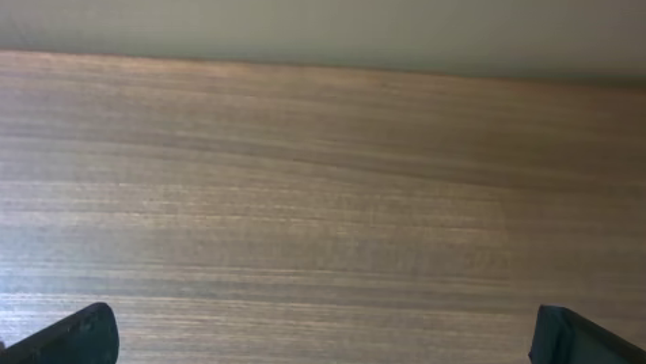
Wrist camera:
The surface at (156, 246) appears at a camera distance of 14.1 in.
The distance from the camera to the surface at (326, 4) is 16.0 in.
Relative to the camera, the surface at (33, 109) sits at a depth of 15.7 in.
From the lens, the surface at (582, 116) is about 18.6 in away.
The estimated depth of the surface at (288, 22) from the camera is 16.7 in.
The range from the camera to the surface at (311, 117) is 16.9 in.
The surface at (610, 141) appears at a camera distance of 18.2 in.
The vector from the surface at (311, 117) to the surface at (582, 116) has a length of 11.8 in.
